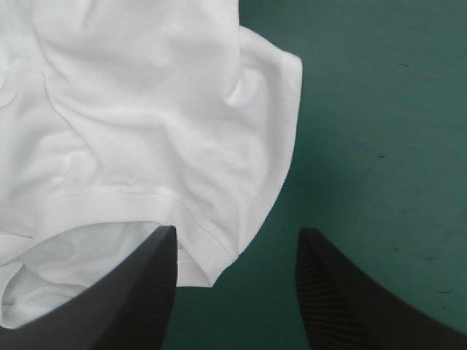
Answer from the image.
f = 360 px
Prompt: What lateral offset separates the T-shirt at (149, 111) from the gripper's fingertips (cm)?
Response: 5.6 cm to the left, roughly.

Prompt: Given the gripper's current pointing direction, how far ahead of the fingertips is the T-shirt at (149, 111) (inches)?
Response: Still 5.0 in.

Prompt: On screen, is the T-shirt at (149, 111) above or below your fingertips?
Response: In the shot, the T-shirt at (149, 111) is above the fingertips.

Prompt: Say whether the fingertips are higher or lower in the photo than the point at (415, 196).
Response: In the photo, the fingertips appear lower than the point at (415, 196).

